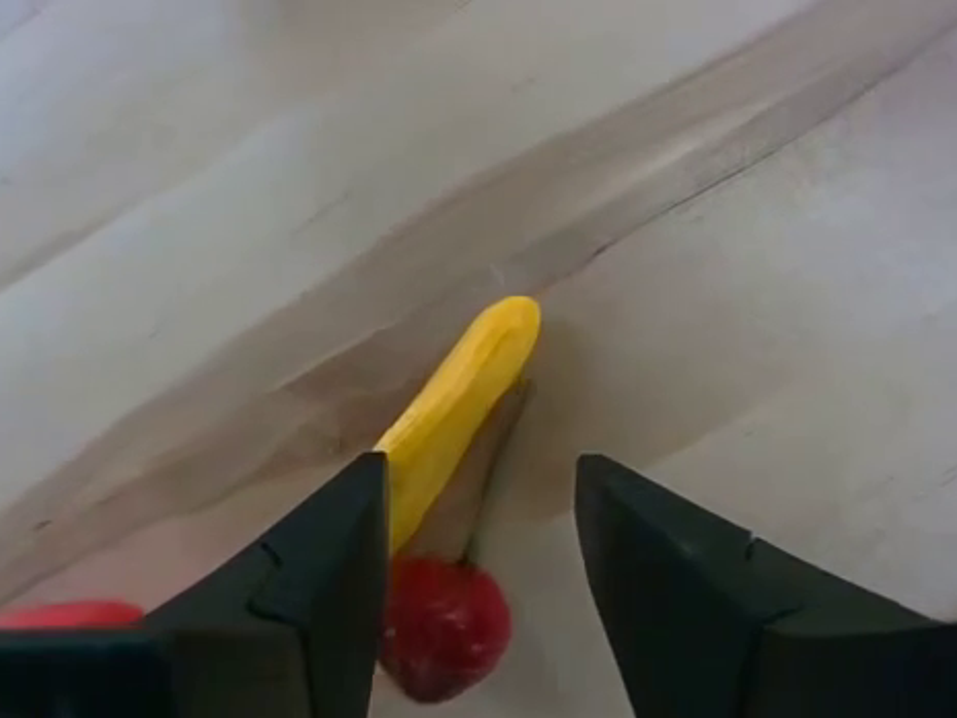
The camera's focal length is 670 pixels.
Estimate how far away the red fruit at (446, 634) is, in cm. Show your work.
True span ≈ 2.0 cm
Edges: (441, 700), (452, 564)
Apparent span = √((452 - 441)² + (700 - 564)²) = 136 px
Distance from the camera = focal length · true span / apparent span = 670 · 2.0 / 136 = 9.9 cm
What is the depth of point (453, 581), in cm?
10.7
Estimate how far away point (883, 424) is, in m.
0.112
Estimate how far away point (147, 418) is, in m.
0.126
